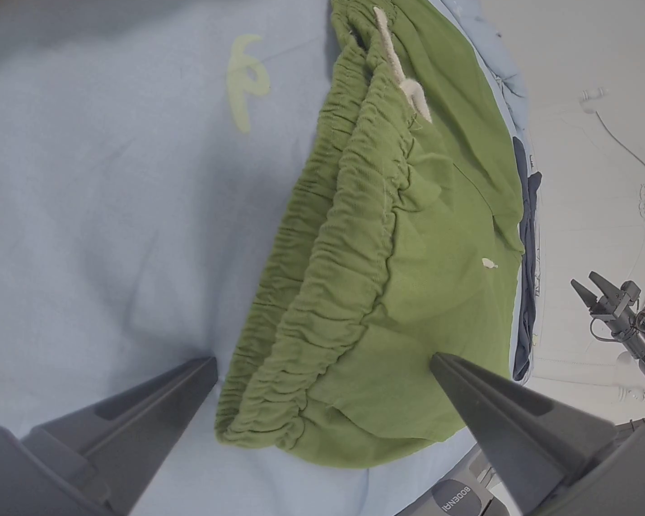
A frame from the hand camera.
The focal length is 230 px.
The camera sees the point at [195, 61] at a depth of 6.8 centimeters.
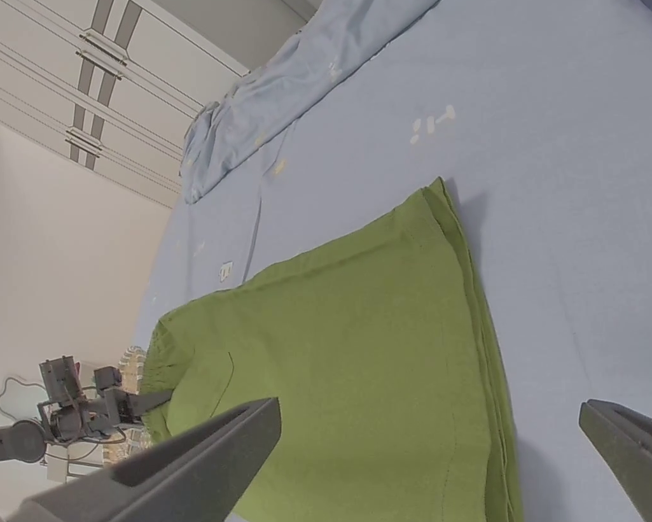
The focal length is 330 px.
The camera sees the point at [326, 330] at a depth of 27.2 centimeters.
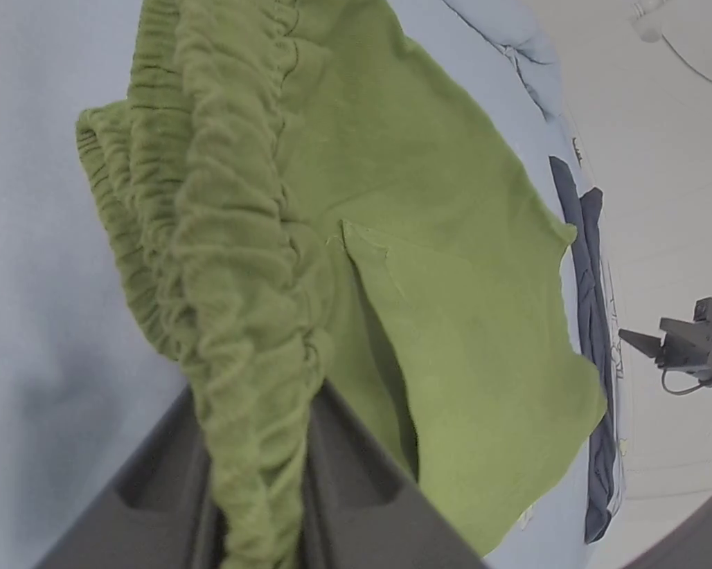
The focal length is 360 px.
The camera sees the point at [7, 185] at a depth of 6.5 centimeters.
